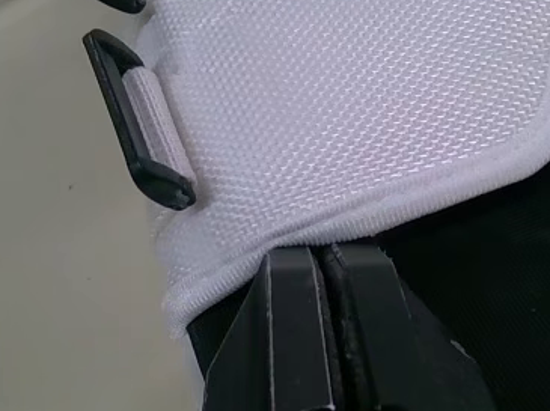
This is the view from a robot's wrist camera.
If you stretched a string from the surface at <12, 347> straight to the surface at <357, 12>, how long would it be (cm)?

about 10.2 cm

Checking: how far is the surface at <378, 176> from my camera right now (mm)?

about 95 mm

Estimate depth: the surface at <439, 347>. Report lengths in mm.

about 67 mm

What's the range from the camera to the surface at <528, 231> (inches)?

about 4.0 in

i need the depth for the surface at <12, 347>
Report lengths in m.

about 0.130 m

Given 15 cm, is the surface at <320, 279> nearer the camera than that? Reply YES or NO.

YES

